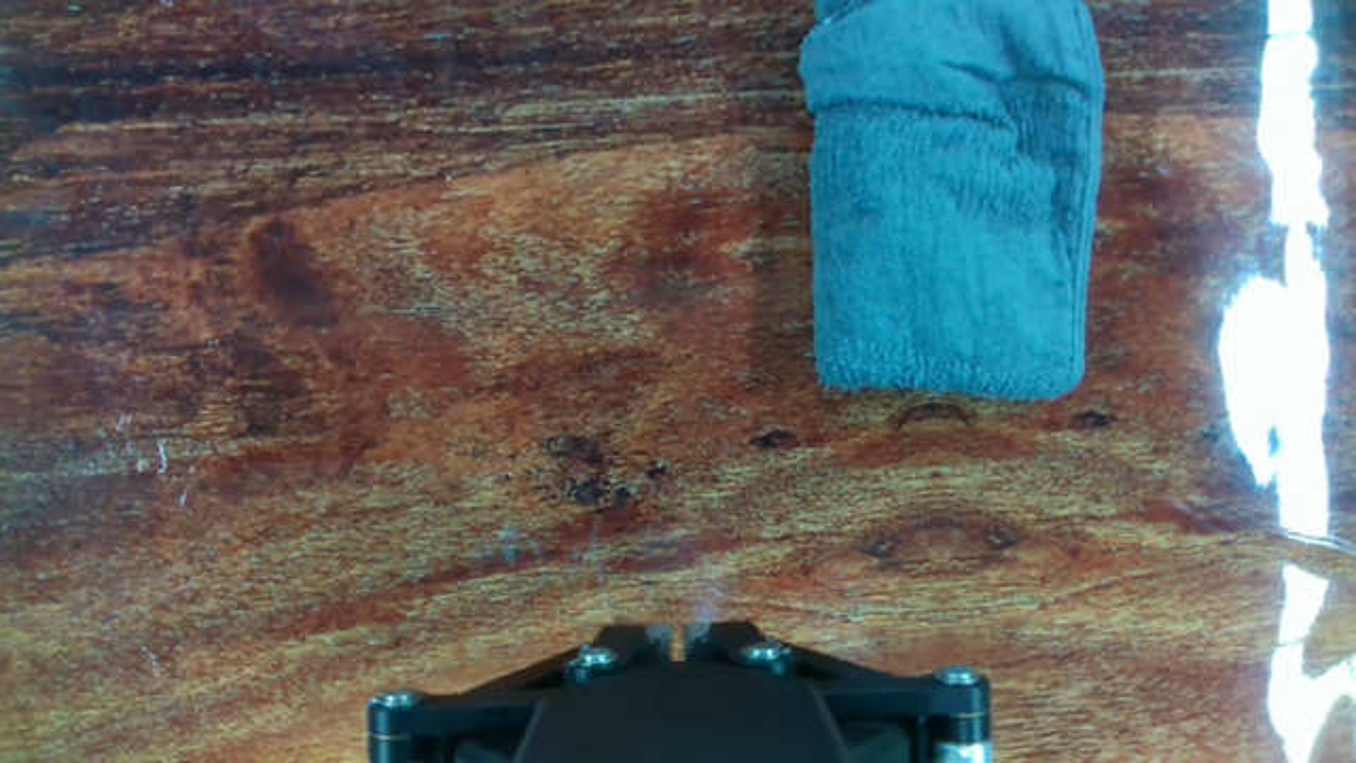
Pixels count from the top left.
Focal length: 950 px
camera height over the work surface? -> approx. 17.4 inches
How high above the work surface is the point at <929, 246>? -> approx. 1.8 inches
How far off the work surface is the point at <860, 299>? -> approx. 1.6 inches
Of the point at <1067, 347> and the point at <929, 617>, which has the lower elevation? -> the point at <929, 617>
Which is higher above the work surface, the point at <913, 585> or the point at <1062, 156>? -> the point at <1062, 156>
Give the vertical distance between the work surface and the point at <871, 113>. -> approx. 1.9 inches
